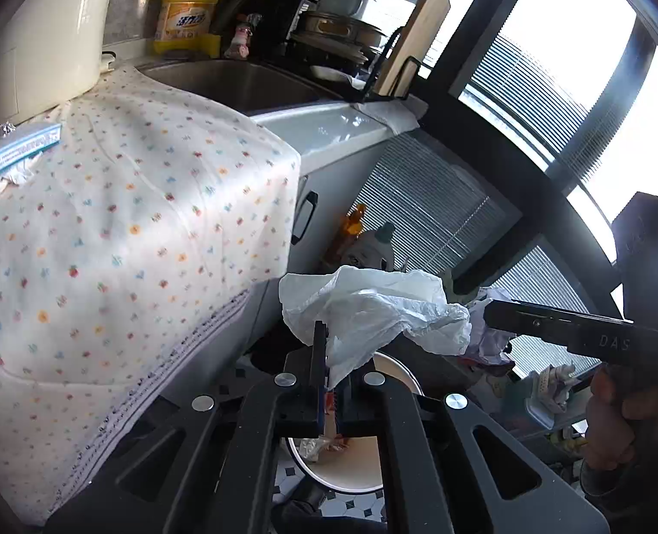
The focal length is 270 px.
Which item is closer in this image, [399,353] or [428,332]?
[428,332]

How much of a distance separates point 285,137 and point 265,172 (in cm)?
8.5

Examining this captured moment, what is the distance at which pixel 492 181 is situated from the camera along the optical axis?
0.597 metres

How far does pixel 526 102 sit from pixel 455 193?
351mm

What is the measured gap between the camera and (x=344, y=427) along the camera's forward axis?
2.72 inches

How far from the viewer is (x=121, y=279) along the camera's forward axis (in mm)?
132

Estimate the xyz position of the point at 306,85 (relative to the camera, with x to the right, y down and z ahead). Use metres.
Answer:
(-0.046, -0.372, 0.450)

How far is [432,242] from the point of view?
0.813m

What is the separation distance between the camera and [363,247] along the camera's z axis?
83.1 cm

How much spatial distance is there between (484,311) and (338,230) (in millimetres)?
654

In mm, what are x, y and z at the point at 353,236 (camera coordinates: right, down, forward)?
(79, -100, 846)

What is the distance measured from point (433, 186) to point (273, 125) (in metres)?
0.568

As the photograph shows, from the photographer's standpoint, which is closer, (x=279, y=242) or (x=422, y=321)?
(x=422, y=321)

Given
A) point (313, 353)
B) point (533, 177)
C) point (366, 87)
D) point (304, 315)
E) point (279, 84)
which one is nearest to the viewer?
point (313, 353)

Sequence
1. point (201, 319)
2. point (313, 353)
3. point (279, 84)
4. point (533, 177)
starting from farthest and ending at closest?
point (533, 177) > point (279, 84) > point (201, 319) > point (313, 353)

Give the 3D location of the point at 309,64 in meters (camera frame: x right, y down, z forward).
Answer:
(-0.041, -0.443, 0.456)

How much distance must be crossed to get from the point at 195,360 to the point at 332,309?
1.580 ft

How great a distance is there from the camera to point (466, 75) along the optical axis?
0.462 metres

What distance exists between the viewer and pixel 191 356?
0.347 metres

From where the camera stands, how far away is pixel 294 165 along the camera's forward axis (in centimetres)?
25.3

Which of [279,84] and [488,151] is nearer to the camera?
[279,84]

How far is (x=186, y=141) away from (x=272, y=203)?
108 mm

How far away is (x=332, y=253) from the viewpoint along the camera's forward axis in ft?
2.944
